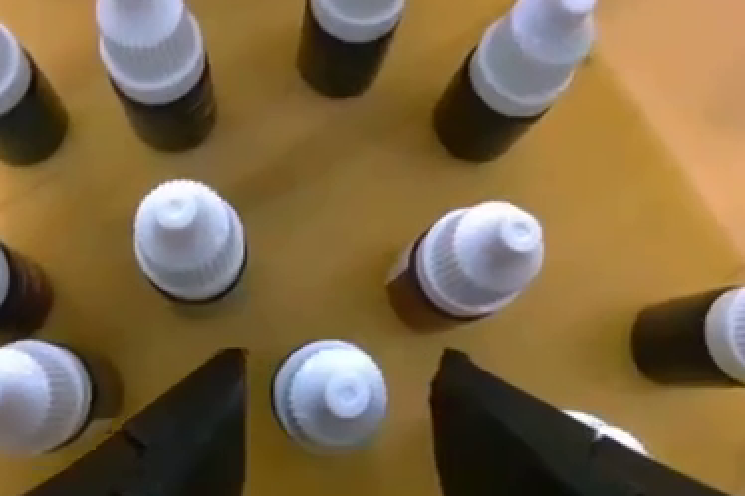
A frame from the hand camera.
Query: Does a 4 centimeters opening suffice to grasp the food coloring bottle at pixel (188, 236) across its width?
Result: yep
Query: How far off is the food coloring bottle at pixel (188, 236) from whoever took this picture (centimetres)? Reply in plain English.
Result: In this image, the depth of the food coloring bottle at pixel (188, 236) is roughly 9.3 centimeters.
